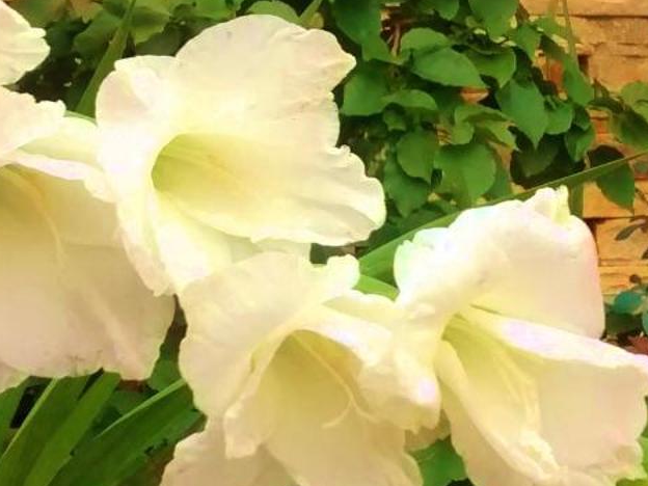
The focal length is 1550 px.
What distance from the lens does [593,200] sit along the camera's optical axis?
259cm

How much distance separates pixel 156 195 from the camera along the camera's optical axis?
383 millimetres

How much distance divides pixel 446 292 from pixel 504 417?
0.11 ft

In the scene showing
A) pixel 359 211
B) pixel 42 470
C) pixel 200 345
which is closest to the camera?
pixel 200 345

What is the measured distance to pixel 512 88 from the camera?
214 cm

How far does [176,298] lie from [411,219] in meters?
1.52

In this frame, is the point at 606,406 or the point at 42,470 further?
the point at 42,470

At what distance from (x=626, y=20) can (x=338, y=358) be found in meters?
2.37

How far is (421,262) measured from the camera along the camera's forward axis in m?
0.37

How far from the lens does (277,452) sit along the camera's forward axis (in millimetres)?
367

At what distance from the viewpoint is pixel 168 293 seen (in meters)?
0.36

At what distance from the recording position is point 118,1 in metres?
1.97

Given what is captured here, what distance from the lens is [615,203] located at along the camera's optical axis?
2.27 m

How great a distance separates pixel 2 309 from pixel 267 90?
91mm

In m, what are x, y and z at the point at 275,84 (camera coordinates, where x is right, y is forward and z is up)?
(-0.01, 0.41, 0.04)

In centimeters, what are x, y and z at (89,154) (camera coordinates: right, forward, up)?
(-6, 38, 2)

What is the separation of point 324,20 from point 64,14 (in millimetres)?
342

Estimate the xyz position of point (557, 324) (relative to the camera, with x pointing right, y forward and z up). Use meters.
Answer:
(0.06, 0.39, -0.02)

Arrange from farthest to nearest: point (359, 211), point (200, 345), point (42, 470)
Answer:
1. point (42, 470)
2. point (359, 211)
3. point (200, 345)

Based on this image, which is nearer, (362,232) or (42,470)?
(362,232)

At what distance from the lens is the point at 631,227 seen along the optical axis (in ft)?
7.84

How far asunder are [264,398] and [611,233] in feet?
7.50
